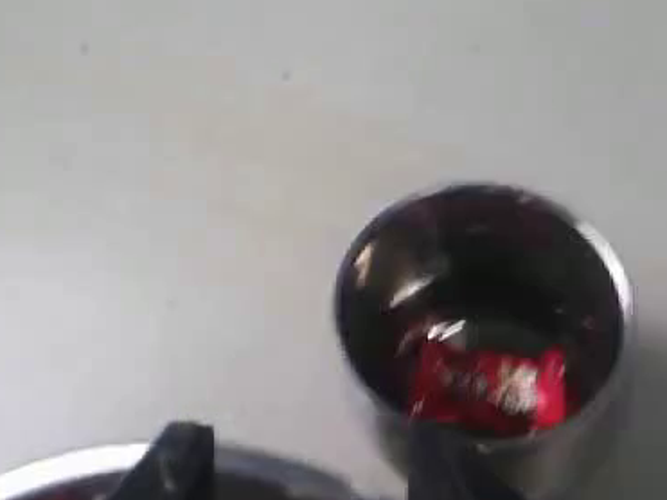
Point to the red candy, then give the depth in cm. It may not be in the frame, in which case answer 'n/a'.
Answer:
(x=488, y=387), 23.0cm
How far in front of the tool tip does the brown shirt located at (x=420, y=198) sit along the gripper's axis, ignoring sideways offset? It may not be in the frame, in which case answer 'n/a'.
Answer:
n/a
